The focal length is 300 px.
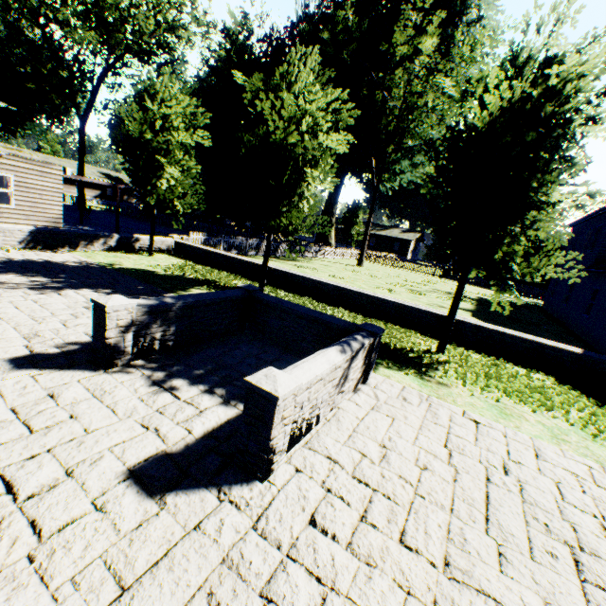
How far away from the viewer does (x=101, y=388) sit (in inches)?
166

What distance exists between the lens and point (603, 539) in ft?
10.9

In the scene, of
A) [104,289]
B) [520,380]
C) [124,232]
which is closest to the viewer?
[520,380]

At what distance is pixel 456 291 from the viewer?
26.5 ft

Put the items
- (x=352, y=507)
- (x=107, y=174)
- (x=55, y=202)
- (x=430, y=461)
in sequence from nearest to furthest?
(x=352, y=507) → (x=430, y=461) → (x=55, y=202) → (x=107, y=174)

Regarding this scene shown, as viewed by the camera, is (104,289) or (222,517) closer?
(222,517)

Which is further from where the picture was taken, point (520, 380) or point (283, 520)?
point (520, 380)

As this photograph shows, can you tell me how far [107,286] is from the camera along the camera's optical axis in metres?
8.82

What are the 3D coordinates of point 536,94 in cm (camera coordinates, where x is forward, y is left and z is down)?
(604, -465, -416)

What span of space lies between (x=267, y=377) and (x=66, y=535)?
6.48 ft

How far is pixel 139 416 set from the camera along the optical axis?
3834 mm

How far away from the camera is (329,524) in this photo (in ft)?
9.47

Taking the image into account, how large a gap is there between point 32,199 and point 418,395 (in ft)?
67.4

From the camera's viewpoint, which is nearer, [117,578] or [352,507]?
[117,578]

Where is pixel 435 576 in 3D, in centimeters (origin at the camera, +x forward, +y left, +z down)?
(260, -113, 235)

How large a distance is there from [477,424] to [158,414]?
198 inches

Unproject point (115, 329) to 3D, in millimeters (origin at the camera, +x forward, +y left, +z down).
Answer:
(4617, 2850, 411)

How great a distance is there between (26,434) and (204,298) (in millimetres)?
3281

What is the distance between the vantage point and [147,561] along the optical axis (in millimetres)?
2309

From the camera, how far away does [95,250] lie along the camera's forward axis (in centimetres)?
1352

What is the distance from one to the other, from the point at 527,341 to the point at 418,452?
7.03 metres

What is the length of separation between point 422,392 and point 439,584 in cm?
368

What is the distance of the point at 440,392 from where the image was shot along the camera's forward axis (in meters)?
6.11
